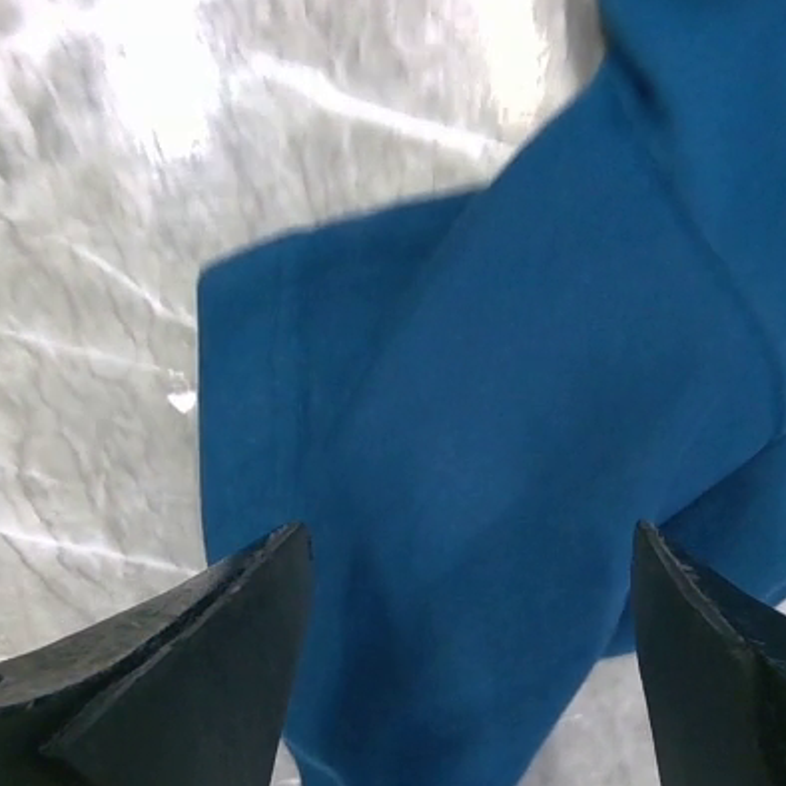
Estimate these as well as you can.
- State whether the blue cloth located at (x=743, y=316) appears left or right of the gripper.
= right
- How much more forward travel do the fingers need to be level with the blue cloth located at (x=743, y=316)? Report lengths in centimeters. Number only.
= 5.5
